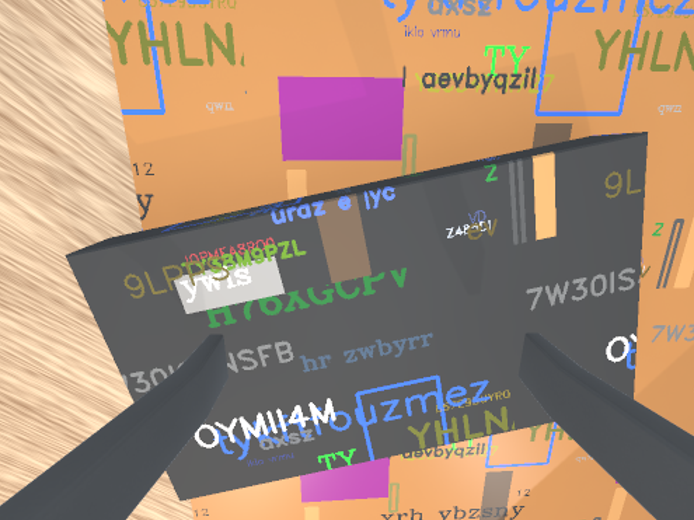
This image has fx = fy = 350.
(1) What is the distance between the camera and the spot at (x=290, y=139)?
Solution: around 15.2 cm
(2) Now determine: the spot at (x=537, y=485) or the spot at (x=366, y=423), which is farther from the camera?
Solution: the spot at (x=537, y=485)
(3) If you stretched a string from the box at (x=382, y=307) straight to the spot at (x=264, y=297), how long would it be?
Solution: around 4.8 cm
(4) How far from the camera would you say the spot at (x=264, y=297) is?
Solution: around 14.0 cm
(5) How far is the box at (x=382, y=307) from where the picture was taken?
Solution: around 14.5 cm
(6) How far from the camera would you say the spot at (x=422, y=366) is?
Solution: around 15.4 cm
